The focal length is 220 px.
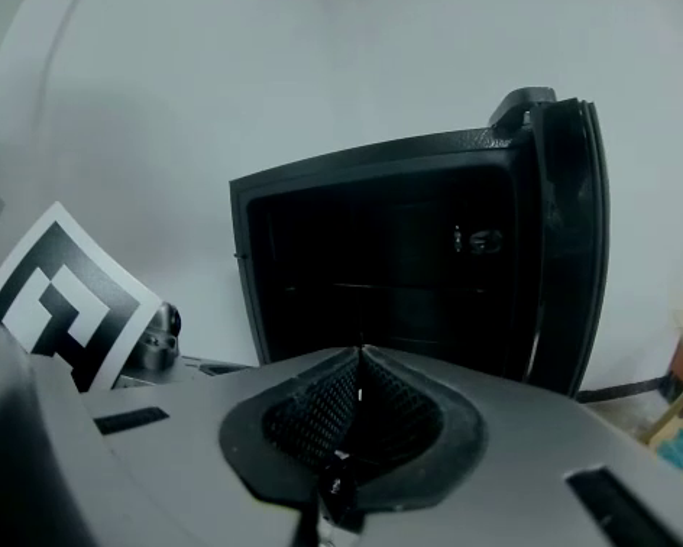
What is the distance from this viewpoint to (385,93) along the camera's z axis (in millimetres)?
697

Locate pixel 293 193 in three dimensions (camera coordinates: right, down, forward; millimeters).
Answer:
(-61, -97, 253)

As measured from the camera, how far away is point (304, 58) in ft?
2.00

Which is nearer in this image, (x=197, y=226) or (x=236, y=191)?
(x=236, y=191)

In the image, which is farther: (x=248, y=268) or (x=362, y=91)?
(x=362, y=91)

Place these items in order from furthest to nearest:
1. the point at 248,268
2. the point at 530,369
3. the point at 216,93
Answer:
the point at 216,93, the point at 248,268, the point at 530,369

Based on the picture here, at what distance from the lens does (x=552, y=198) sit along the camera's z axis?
4.07 inches

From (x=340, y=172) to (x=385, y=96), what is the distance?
2.637 feet

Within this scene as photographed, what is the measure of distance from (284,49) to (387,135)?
519 mm

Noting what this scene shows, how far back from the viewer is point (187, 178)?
0.41m

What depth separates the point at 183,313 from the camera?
0.45 metres

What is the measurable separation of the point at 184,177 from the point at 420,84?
0.88 metres

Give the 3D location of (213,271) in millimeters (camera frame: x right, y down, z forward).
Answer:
(-310, 2, 498)

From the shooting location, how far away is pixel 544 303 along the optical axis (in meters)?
0.13

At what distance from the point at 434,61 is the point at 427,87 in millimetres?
126

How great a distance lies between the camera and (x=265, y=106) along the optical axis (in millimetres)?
534

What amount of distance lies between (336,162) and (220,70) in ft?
1.84

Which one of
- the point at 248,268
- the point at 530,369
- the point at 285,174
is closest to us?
the point at 530,369

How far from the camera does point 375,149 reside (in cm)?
19.2

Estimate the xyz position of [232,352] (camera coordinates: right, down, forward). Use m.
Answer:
(-0.286, 0.213, 0.548)

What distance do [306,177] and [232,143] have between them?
1.370ft

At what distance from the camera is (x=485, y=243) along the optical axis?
20.4 cm

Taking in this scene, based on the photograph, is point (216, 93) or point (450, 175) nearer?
point (450, 175)
